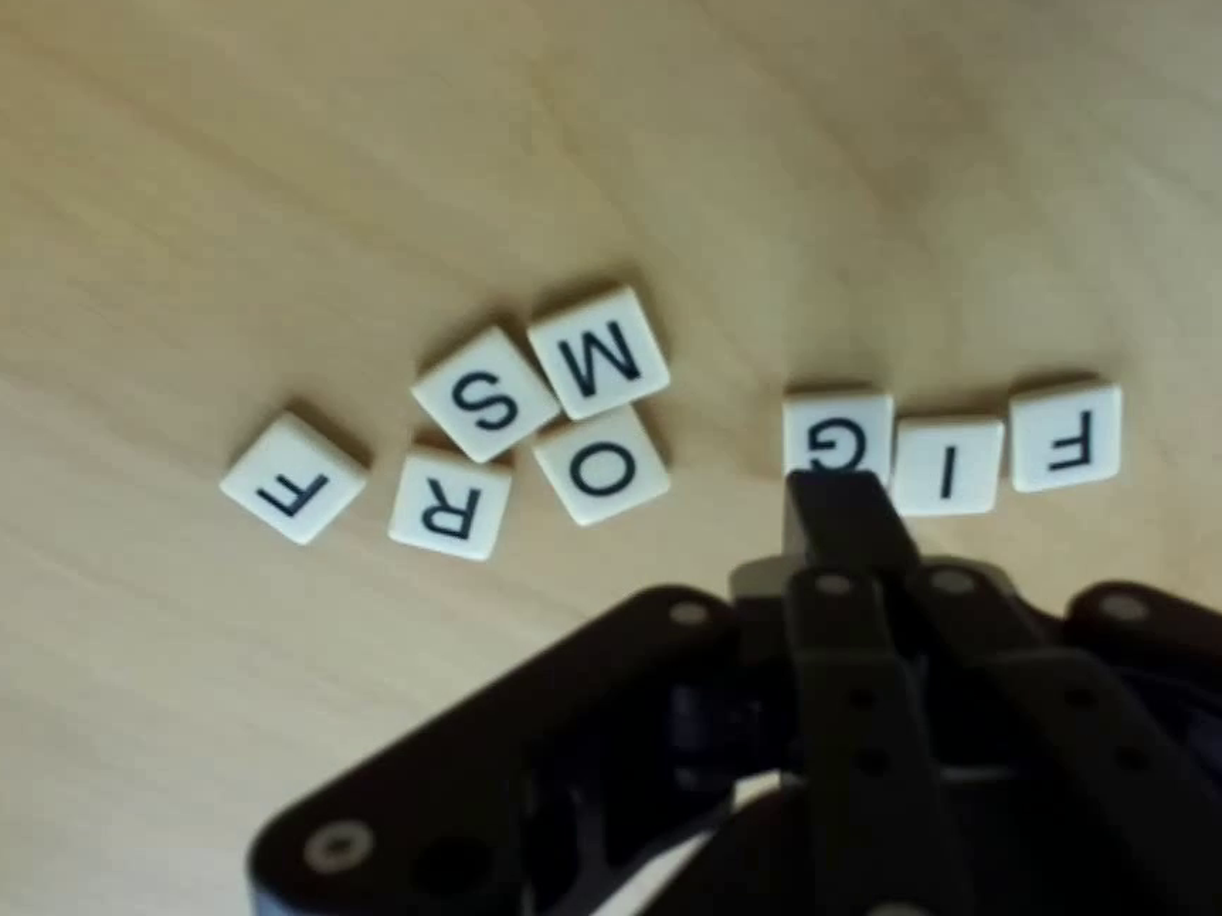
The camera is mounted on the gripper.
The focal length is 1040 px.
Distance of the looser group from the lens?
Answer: 6.8 inches
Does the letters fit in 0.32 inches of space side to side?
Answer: no
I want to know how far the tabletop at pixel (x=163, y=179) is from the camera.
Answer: 6.2 inches
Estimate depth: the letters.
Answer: 7.0 inches
